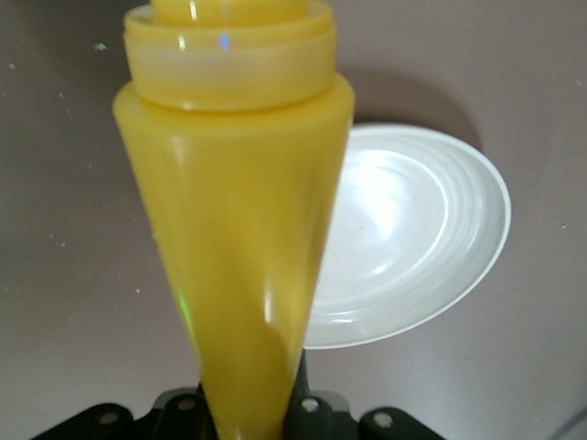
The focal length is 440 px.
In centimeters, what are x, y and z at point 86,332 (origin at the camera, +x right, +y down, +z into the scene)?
(-15.7, 8.6, 32.7)

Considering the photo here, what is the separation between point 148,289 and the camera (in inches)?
11.92

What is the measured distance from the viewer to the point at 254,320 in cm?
9.9

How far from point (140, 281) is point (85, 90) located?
0.14m

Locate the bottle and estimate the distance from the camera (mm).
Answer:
[237, 226], 88 mm

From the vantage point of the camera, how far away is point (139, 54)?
82 millimetres

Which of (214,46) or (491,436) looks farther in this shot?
(491,436)

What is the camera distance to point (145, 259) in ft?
0.93

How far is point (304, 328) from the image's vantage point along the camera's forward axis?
0.379ft

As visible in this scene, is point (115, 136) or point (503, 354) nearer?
point (115, 136)

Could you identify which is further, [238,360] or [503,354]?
[503,354]

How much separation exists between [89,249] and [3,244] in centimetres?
4.7

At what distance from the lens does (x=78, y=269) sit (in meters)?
0.28

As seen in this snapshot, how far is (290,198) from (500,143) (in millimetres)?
211

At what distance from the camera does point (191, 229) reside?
0.293 ft

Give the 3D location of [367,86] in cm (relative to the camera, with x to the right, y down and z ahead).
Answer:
(3.7, -6.7, 21.7)

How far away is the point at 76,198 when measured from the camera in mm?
240

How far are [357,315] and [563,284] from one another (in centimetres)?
19.3
